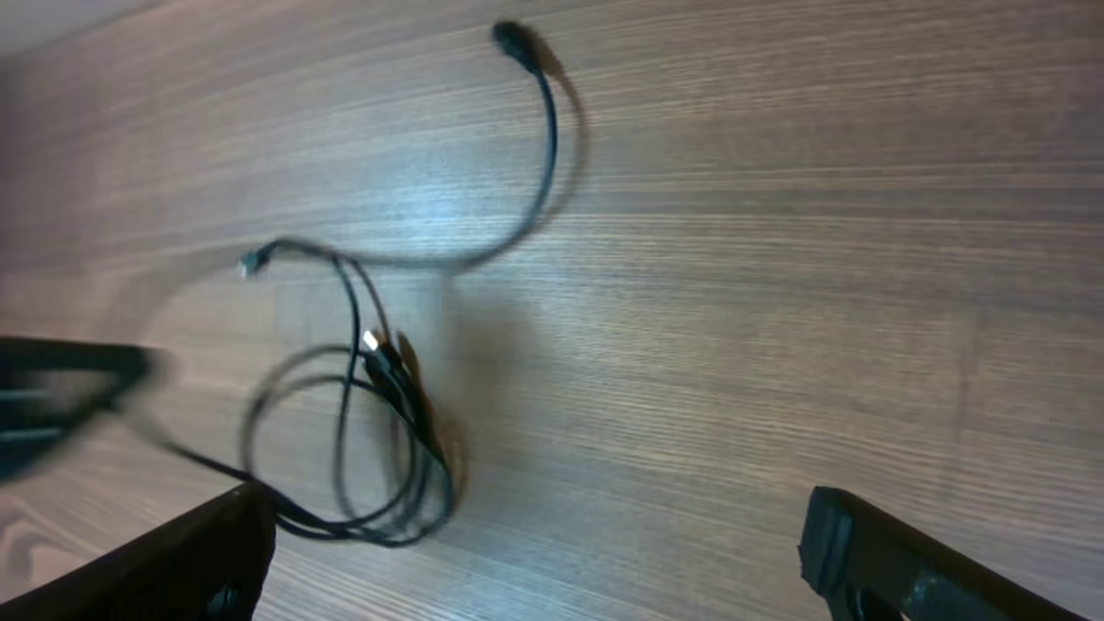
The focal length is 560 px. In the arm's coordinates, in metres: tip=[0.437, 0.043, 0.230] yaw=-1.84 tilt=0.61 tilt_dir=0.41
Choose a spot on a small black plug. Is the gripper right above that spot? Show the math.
Small black plug: at (511, 35)
Where the gripper would land: (722, 385)
Error right in the picture ~ -0.137 m
Error up in the picture ~ 0.232 m
Picture right, in the arm's axes = (cos(yaw), sin(yaw)) = (cos(-1.84), sin(-1.84)) = (-0.266, -0.964)
Picture up, in the arm's axes = (-sin(yaw), cos(yaw)) = (0.964, -0.266)
Move = error right * picture right + error up * picture up = -0.137 * (-0.266, -0.964) + 0.232 * (0.964, -0.266) = (0.260, 0.070) m
New position = tip + move = (0.437, 0.043) + (0.260, 0.070) = (0.697, 0.113) m
Distance to move = sqrt(0.260**2 + 0.070**2) = 0.269 m
Lined up (within 0.02 m)? 0.269 >= 0.02, so no
